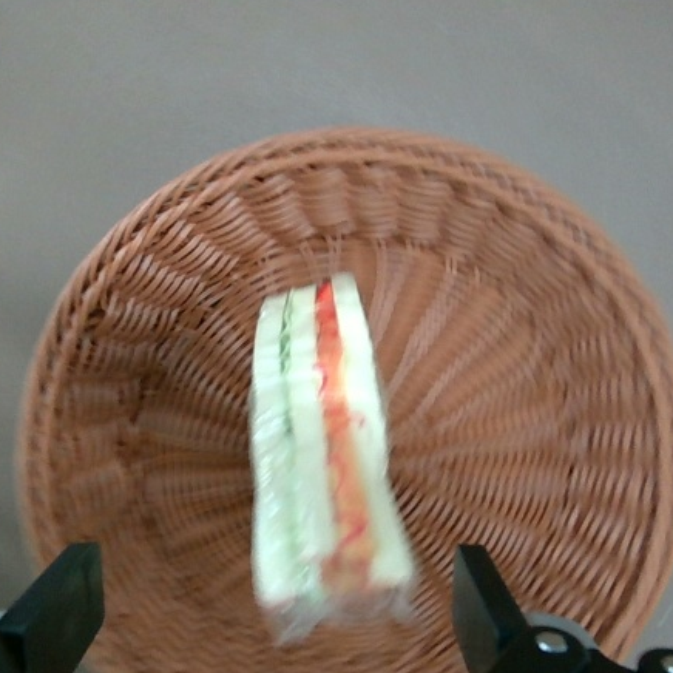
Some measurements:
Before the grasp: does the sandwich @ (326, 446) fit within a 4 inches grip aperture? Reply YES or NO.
YES
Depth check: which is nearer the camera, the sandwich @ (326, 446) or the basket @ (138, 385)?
The sandwich
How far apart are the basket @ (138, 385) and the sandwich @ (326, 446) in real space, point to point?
5.1 inches
